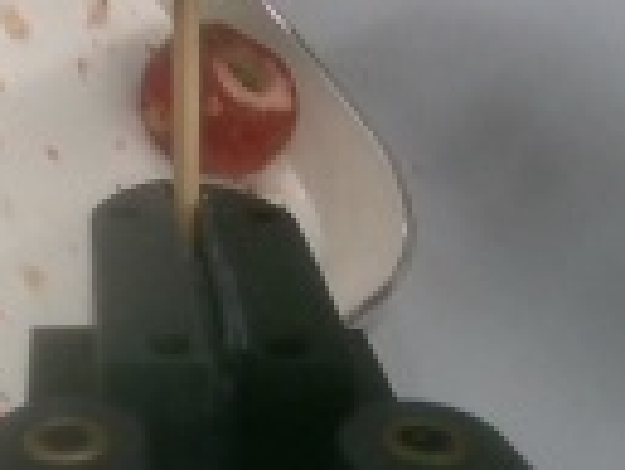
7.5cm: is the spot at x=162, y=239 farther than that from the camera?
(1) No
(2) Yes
2
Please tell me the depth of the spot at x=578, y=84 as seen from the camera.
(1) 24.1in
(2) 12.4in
2
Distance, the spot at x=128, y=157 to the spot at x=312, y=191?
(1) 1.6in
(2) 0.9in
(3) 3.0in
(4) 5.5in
1
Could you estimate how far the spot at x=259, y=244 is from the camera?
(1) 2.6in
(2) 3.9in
2
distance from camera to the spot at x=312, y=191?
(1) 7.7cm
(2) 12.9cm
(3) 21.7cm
3
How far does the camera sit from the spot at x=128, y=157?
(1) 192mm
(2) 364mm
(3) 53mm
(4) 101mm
1
